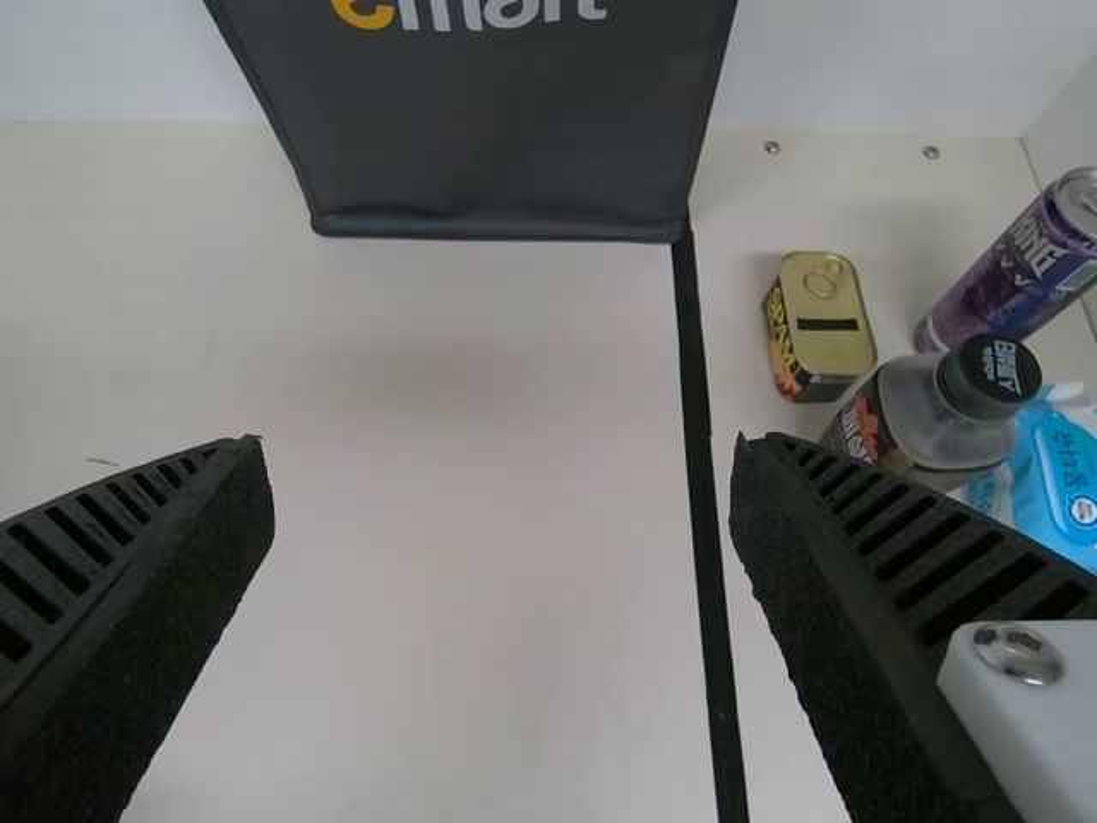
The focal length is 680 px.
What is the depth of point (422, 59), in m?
0.40
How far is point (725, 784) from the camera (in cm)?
38.3
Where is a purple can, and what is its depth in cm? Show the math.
Location: (1037, 270)
Edge pixels: (993, 246), (1060, 310)
Size in the image = √((1060 − 993)² + (310 − 246)²) = 93 px
Real size ≈ 5.6 cm
Distance from the camera = focal length × real size / size in the image = 680 × 5.6 / 93 = 40.9 cm
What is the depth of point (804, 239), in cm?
54.7
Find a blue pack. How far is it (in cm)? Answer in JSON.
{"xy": [1041, 492], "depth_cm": 37.6}
